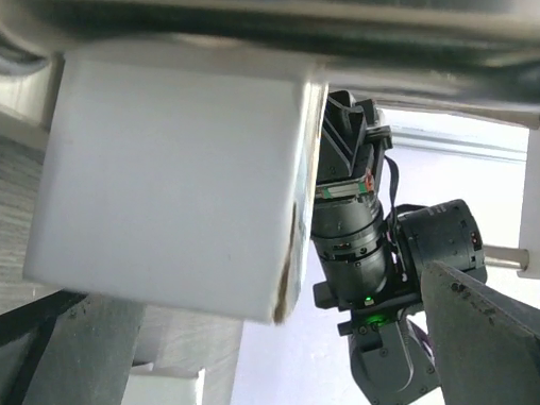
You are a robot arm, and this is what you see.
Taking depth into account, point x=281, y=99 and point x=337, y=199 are nine inches apart.
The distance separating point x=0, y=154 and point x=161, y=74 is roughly five inches.
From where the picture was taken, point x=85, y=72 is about three inches away.
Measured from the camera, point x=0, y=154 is six inches away.
